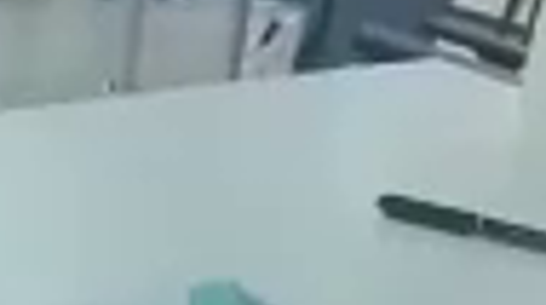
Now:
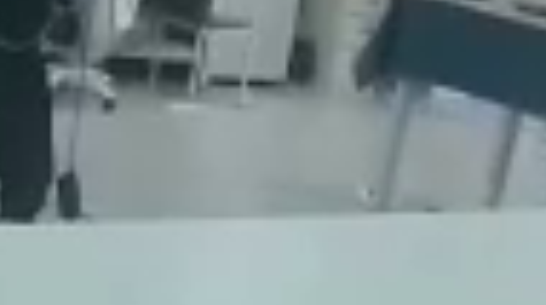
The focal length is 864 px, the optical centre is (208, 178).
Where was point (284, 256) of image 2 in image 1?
[120, 132]
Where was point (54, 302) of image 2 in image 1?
out of view
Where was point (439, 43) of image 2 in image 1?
out of view
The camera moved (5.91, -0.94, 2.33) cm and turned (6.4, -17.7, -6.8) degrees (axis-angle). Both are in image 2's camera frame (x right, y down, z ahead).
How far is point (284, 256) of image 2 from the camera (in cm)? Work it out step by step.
Match in image 1: (120, 132)
Lens distortion: small
With the camera's turn undone = (120, 132) rotated by (-6.4, 17.7, 6.8) degrees = (390, 235)
Shift in x = 390 - 284 = 106 px
Pixels from centre = 390 - 208 = 182 px
Depth = (focal length * move right - pixels from centre * move ahead) / shift = (864 * 5.91 - 182 * 2.33) / 106 = (5106.24 - 424.06) / 106 = 4682.18 / 106 = 44.2 cm
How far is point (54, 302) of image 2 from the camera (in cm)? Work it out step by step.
Match in image 1: out of view, so can't triangulate
Depth by eye ≈ 36.2 cm
